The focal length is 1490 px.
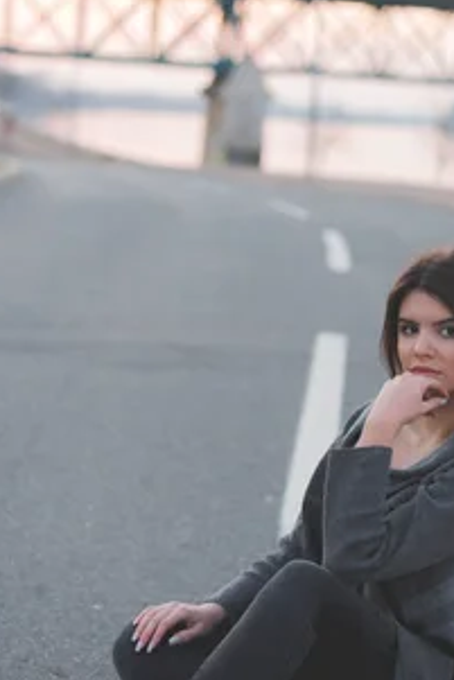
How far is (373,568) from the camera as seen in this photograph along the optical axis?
10.5 ft

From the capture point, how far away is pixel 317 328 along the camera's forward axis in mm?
10953

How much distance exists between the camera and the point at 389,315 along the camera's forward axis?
11.2ft

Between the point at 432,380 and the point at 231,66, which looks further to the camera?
the point at 231,66

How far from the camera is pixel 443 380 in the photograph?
10.7ft

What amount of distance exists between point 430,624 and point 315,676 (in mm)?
275

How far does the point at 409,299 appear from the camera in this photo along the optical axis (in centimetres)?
329

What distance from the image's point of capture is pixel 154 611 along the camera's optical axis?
138 inches

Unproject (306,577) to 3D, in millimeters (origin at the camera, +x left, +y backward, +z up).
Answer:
(-167, -3199, -501)

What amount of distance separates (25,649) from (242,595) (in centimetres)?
97

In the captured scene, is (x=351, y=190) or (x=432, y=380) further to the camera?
(x=351, y=190)

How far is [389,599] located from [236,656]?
0.40 m

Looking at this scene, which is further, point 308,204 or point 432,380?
point 308,204

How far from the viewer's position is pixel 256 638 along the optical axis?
3178mm

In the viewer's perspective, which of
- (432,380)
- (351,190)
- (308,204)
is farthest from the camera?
(351,190)

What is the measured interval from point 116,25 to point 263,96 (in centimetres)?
1428

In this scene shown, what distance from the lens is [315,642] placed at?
3244 mm

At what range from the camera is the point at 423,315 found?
3.25 metres

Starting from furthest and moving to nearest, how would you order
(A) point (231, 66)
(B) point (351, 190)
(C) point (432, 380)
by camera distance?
(A) point (231, 66), (B) point (351, 190), (C) point (432, 380)

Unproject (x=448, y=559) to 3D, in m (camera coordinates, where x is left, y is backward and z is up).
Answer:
(-0.48, -3.28, -0.47)

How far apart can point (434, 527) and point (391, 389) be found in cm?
30

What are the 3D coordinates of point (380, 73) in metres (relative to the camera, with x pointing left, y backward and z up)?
(-6.64, -63.67, 11.50)

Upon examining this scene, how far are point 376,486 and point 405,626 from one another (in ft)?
1.19
